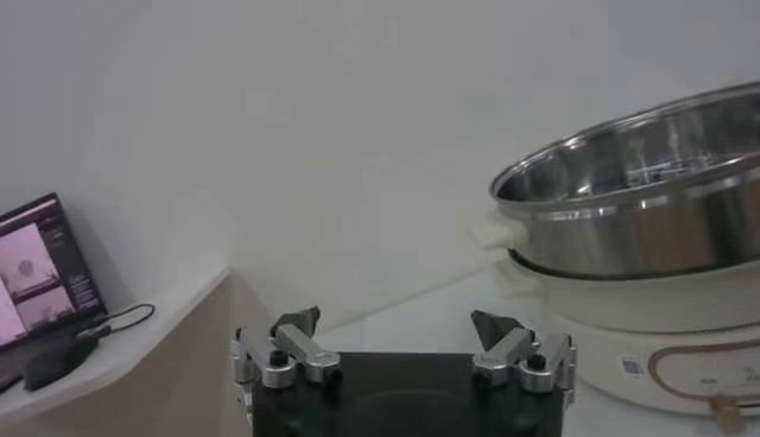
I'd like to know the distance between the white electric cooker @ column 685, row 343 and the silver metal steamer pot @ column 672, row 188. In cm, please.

13.8 cm

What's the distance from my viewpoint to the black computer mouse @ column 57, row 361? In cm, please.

49.4 cm

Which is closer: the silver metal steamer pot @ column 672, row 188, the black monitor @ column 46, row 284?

the silver metal steamer pot

